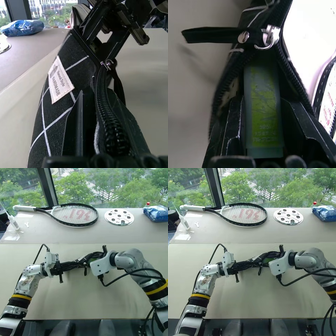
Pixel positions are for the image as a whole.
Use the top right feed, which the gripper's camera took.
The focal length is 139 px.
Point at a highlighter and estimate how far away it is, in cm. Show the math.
Pixel: (262, 109)
Edges: (262, 59), (265, 157)
Span in the image = sqrt((265 - 262)^2 + (157 - 59)^2) = 98 px
Actual span ≈ 5.4 cm
Depth = focal length * actual span / span in the image = 139 * 5.4 / 98 = 7.7 cm
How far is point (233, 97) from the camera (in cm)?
7.9
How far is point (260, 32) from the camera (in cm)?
6.8
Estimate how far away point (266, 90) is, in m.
0.080
